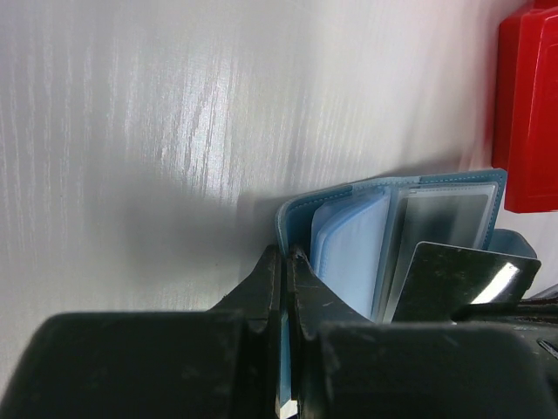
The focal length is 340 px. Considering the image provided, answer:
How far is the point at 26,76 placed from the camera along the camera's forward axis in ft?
0.273

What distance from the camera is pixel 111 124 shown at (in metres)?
0.098

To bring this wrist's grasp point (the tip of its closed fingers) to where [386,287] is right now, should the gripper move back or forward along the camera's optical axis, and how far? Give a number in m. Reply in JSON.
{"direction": "forward", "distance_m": 0.041}

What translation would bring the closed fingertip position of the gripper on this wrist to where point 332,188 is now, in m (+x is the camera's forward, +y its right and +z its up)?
(0.008, 0.022, 0.029)

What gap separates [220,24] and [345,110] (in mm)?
64

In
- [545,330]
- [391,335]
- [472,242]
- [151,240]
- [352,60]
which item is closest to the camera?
[391,335]

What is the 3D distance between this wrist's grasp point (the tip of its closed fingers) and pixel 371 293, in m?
0.064

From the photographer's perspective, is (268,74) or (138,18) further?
(268,74)

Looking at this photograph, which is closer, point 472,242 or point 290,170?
point 290,170

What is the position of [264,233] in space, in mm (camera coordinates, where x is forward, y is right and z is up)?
(144, -8, -10)

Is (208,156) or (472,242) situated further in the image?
(472,242)

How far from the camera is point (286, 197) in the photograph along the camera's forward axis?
14.4 centimetres

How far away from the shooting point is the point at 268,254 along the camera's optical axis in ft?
0.422

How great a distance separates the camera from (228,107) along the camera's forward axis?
116mm

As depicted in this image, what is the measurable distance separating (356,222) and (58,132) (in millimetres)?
111

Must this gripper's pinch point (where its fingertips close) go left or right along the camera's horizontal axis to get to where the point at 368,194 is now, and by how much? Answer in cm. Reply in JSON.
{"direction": "right", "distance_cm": 4.0}

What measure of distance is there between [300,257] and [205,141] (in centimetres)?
5.3

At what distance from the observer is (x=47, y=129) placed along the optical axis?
89mm

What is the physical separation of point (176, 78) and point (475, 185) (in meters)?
0.157

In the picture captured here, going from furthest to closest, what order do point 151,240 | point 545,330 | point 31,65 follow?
point 545,330 → point 151,240 → point 31,65

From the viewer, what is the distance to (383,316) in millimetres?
199

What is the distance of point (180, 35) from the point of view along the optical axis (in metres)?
0.100

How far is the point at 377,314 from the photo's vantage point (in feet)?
0.639

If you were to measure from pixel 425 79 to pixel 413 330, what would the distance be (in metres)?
0.167

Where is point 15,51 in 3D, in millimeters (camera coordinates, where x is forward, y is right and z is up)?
(81, -64, 38)

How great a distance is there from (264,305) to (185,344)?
0.051 metres

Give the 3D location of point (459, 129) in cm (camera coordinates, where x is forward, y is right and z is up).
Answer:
(20.2, 10.5, 4.8)
